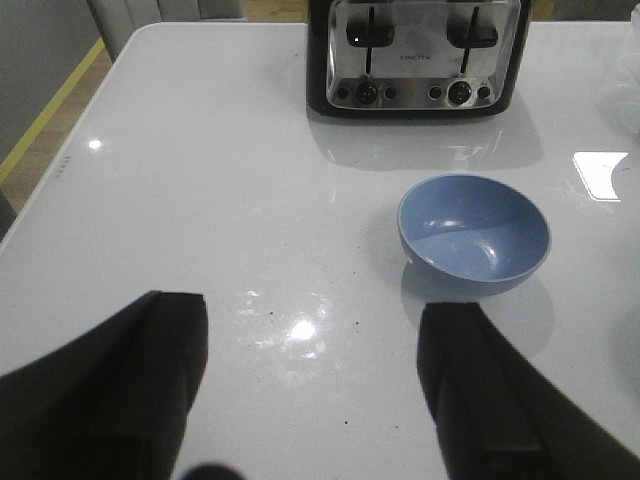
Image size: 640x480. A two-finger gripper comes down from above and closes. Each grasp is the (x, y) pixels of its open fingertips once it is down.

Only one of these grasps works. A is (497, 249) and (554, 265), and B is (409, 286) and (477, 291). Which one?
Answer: A

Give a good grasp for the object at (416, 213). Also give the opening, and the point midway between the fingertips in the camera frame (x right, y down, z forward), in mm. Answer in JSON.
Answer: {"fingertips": [[420, 306], [464, 272]], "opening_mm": 58, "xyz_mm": [107, 62, 428]}

